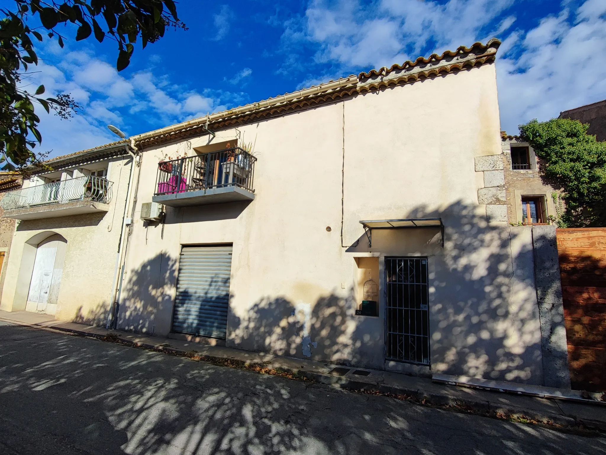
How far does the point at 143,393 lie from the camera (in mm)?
4820

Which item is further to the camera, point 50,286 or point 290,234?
point 50,286

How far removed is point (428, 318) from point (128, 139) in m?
10.5

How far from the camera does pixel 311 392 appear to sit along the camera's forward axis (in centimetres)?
513

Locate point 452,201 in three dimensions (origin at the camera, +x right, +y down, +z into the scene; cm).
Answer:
(291, -50, 607)

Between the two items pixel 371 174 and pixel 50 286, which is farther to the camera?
pixel 50 286

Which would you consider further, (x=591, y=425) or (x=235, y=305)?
(x=235, y=305)

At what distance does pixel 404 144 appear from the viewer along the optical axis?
22.0 feet

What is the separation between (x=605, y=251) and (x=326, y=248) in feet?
15.8

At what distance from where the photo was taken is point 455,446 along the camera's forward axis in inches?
141

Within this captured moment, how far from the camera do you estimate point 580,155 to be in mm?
15781

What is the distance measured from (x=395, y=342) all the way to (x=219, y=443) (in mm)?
3887

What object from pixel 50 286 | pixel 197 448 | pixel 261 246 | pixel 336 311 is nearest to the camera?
pixel 197 448

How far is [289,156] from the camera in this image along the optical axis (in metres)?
7.95

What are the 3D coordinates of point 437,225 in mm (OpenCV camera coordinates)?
(2617, -32, 6070)

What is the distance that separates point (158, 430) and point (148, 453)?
0.49m

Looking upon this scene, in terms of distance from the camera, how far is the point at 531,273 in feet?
17.5

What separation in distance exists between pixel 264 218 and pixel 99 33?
18.6 feet

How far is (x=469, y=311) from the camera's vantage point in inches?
221

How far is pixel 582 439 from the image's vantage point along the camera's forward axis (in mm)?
3785

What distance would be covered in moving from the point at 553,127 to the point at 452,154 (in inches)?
587

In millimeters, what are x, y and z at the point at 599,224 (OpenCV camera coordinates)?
(10180, -96, 10719)

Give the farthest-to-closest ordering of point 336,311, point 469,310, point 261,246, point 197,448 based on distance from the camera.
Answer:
1. point 261,246
2. point 336,311
3. point 469,310
4. point 197,448
